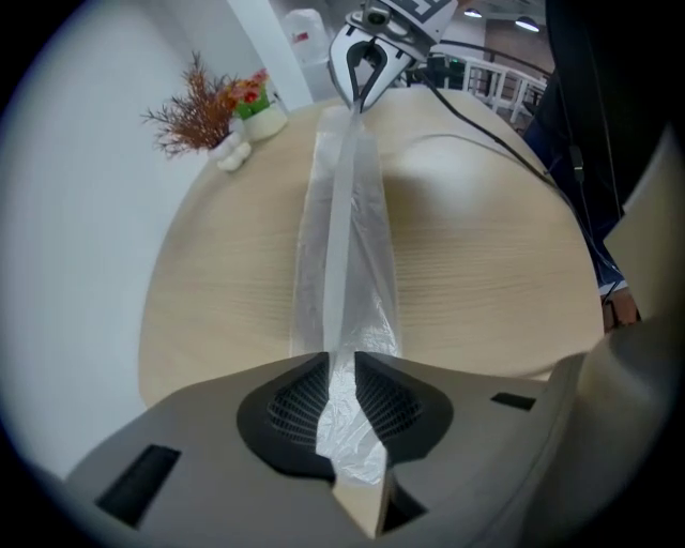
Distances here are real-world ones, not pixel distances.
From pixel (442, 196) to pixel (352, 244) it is 0.131 metres.
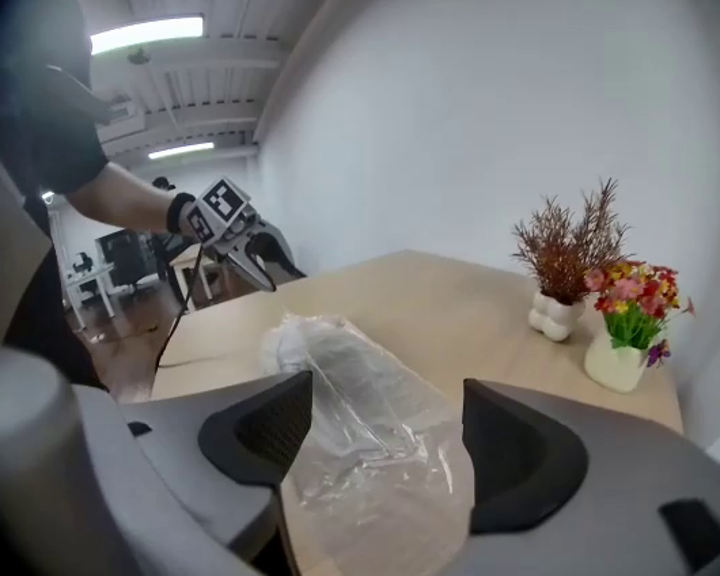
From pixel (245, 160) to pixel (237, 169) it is 0.277 metres.
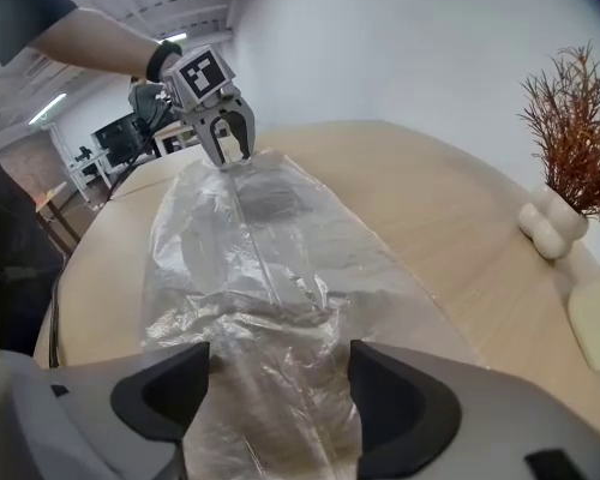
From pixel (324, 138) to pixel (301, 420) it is 0.530 metres.
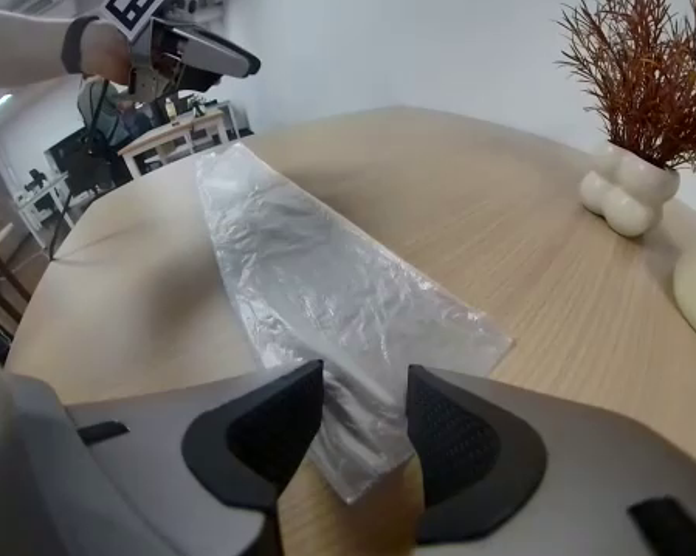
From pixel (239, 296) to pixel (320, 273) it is 0.061 metres.
